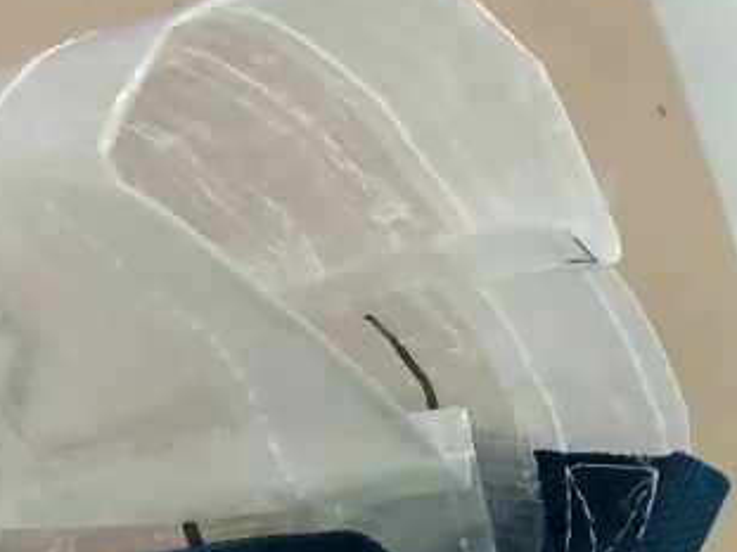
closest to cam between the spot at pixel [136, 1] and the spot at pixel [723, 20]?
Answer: The spot at pixel [136, 1]
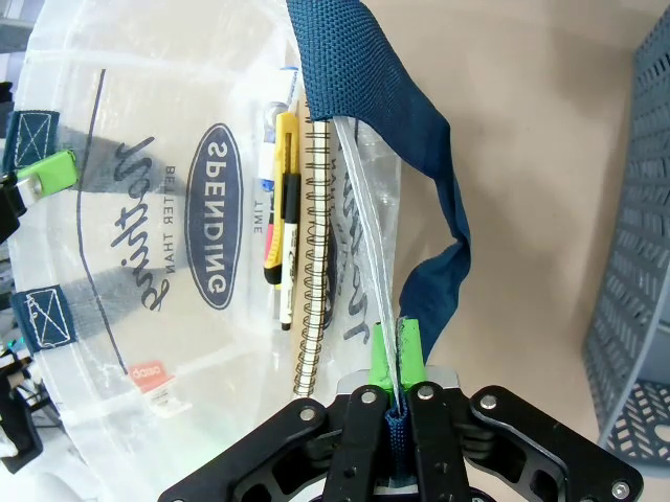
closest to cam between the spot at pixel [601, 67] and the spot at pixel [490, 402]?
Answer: The spot at pixel [490, 402]
